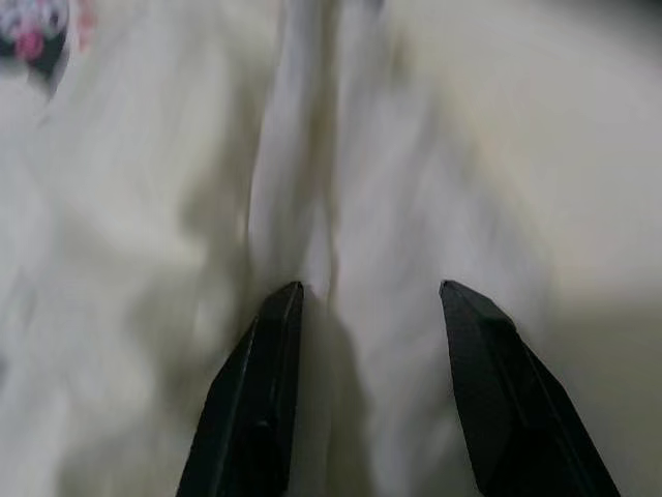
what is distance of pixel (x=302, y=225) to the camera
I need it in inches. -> approx. 4.4in
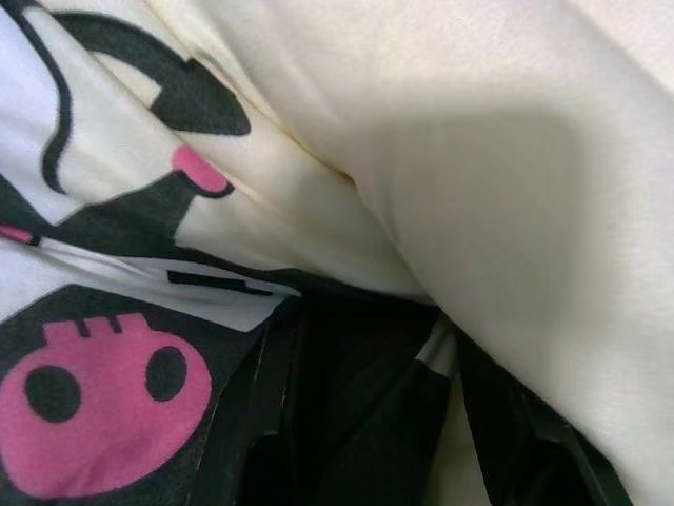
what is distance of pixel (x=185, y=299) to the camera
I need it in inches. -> approx. 3.6in
